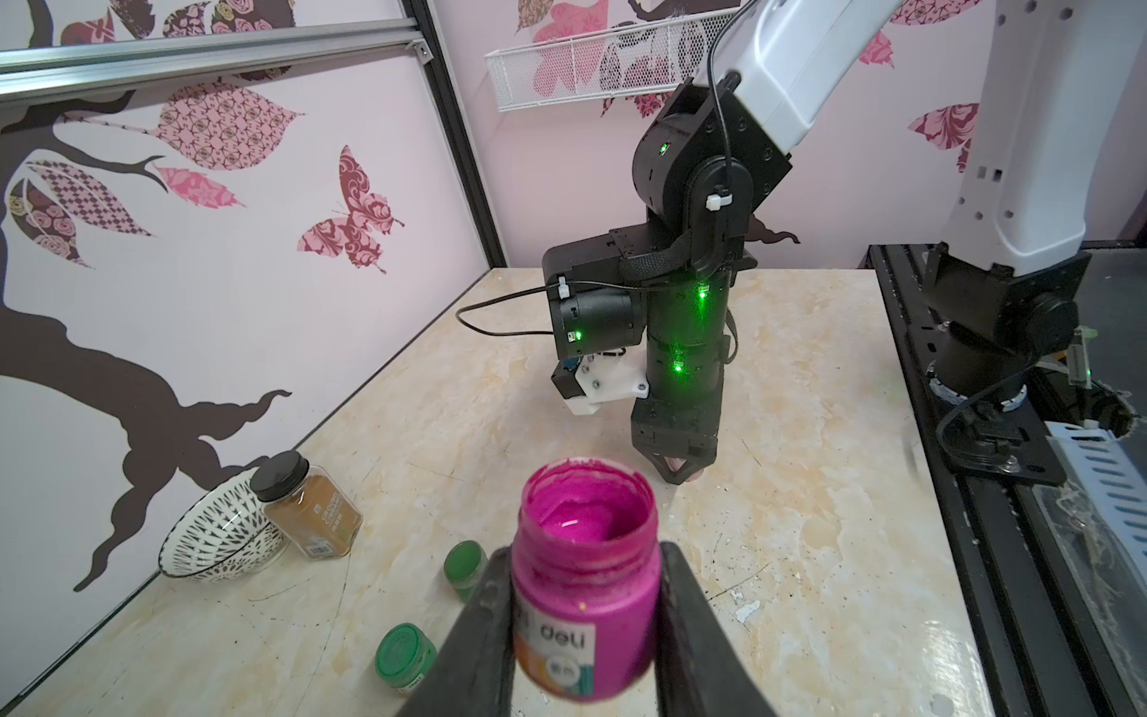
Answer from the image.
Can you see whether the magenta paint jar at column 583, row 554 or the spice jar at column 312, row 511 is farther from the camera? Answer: It's the spice jar.
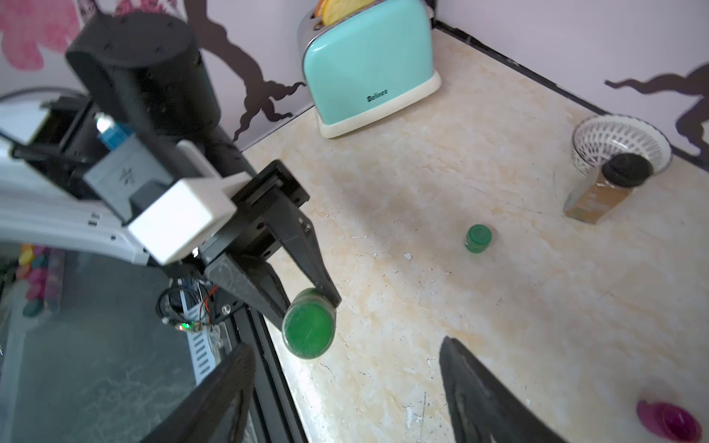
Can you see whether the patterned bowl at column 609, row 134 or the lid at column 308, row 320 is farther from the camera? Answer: It's the patterned bowl.
